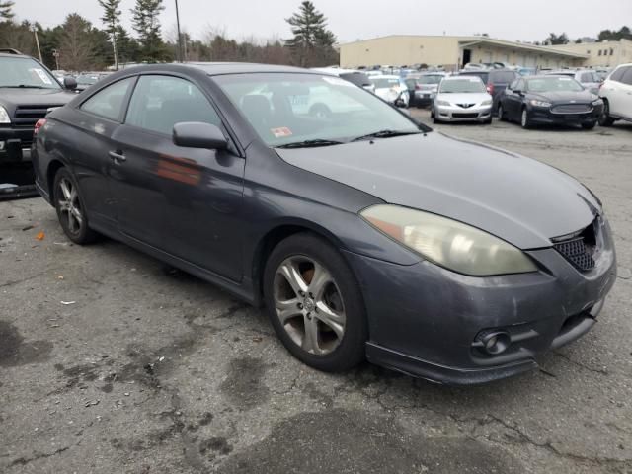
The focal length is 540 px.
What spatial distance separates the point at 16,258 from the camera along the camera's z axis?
15.2ft

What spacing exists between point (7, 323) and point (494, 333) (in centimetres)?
293

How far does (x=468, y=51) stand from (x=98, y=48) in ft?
157

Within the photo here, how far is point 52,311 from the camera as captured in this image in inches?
141

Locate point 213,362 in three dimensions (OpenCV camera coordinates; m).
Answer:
(-0.55, 0.68, 2.94)

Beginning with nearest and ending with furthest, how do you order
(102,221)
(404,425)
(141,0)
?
(404,425) < (102,221) < (141,0)

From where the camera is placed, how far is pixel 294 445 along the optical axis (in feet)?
7.50

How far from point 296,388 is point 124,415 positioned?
0.81 meters

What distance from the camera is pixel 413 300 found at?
2295 mm

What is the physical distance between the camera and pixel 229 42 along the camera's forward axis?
201 feet

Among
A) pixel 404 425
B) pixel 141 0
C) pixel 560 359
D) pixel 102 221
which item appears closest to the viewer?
pixel 404 425

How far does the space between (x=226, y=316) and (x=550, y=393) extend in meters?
1.94

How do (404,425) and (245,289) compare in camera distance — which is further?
(245,289)

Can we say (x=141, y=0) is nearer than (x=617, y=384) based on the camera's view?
No

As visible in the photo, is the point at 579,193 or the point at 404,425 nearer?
the point at 404,425

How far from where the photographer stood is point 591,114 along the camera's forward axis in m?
14.1

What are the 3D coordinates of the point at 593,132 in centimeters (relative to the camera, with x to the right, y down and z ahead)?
(717, -269, 1402)

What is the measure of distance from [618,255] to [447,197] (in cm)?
276

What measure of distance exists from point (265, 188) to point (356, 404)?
3.86 ft

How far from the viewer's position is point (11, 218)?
581cm

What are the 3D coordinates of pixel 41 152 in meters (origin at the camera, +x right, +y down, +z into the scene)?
(-2.52, -0.78, 4.99)

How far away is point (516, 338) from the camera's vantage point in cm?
231

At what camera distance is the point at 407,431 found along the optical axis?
2379 millimetres
